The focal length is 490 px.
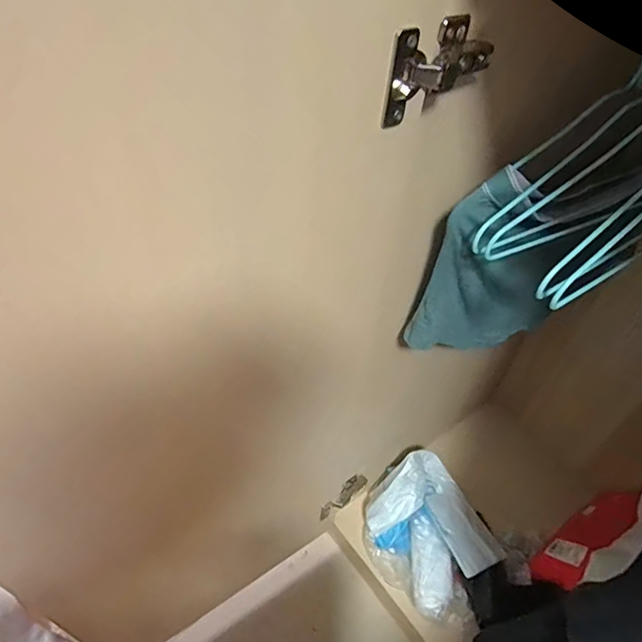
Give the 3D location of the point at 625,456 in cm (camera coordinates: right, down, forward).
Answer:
(58.3, 25.9, 91.6)

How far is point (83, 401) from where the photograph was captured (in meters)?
0.417

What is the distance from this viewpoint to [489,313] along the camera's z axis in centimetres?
62.5

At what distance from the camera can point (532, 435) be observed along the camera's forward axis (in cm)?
105.2

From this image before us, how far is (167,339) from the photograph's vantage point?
0.427 m

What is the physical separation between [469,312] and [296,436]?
28.4 centimetres

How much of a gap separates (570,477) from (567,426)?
0.378ft

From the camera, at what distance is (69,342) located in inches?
14.32

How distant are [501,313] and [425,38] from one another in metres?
0.389

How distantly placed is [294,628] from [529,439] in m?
0.616

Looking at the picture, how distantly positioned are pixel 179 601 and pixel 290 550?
0.211 metres

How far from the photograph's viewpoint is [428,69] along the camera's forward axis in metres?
0.351

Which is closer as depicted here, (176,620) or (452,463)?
(176,620)

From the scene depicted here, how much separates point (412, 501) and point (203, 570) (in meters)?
0.385

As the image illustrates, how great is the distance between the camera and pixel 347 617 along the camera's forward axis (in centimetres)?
87.9

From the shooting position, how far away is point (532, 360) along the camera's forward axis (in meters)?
1.008

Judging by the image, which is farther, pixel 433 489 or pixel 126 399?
pixel 433 489

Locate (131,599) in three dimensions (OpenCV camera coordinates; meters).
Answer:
(-0.248, 0.366, 0.633)

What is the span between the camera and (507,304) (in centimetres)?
62.5

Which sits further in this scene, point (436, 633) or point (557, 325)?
point (557, 325)

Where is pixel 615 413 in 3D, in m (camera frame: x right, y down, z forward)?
(0.562, 0.177, 0.916)

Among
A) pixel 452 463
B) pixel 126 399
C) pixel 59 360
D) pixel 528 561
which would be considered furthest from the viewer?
pixel 452 463

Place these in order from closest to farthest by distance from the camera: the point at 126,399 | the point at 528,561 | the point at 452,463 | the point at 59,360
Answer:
the point at 59,360 < the point at 126,399 < the point at 528,561 < the point at 452,463
